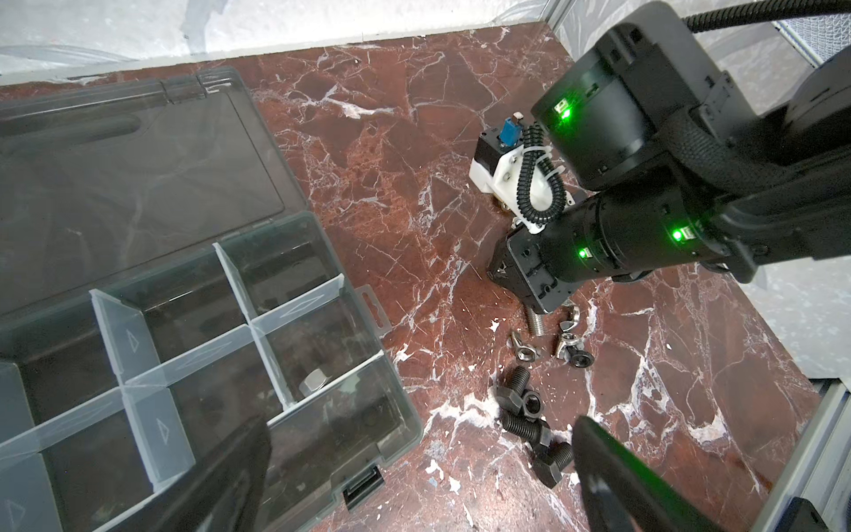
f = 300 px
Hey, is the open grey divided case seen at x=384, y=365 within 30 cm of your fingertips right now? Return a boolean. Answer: True
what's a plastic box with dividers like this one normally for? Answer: sorting and storing small parts
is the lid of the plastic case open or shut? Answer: The lid is open, folded back flat.
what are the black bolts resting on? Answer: the reddish-brown marbled surface
